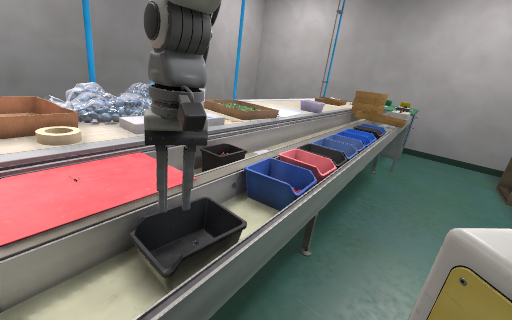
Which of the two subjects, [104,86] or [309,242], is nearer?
[309,242]

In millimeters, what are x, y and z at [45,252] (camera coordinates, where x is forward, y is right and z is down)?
(326, -275, 121)

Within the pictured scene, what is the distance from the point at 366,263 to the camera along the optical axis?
153.1 centimetres

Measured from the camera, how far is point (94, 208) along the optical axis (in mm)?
399

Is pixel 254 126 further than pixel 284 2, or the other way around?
pixel 284 2

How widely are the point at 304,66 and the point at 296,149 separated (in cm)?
473.4

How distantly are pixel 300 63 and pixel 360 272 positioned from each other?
4562mm

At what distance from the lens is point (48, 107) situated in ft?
2.464

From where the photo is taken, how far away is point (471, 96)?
373.9 centimetres

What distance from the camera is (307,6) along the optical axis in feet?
15.886

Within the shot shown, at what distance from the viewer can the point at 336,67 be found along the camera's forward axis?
4.762m

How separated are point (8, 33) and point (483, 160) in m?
6.166

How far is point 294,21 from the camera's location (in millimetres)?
5047

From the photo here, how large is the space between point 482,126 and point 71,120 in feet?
16.303

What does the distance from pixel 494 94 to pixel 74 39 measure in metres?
5.581

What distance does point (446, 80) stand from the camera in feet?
12.691

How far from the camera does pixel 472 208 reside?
252.1 cm

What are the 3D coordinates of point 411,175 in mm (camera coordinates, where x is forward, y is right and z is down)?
(3279, 2045, 204)

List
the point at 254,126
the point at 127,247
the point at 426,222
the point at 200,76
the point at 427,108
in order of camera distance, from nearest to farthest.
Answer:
the point at 200,76
the point at 127,247
the point at 254,126
the point at 426,222
the point at 427,108

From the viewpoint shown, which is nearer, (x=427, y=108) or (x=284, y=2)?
(x=427, y=108)

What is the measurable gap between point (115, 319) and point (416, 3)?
17.030 ft

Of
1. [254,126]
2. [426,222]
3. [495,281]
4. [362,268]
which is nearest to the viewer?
[495,281]

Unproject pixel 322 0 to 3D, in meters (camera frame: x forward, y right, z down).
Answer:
(4.664, 1.244, -2.984)
